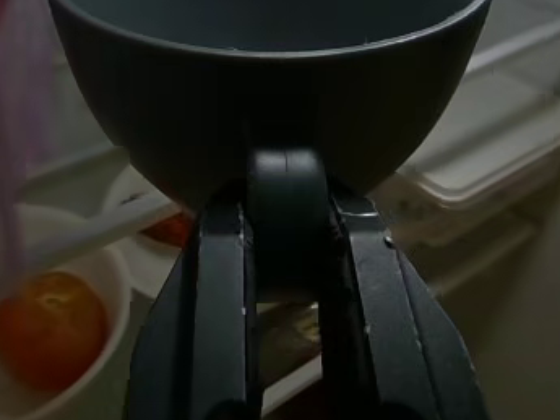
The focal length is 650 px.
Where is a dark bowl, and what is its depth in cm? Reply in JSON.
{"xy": [228, 30], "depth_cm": 18.9}
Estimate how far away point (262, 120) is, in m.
0.114
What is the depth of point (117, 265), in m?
0.403
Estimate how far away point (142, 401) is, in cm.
6.7
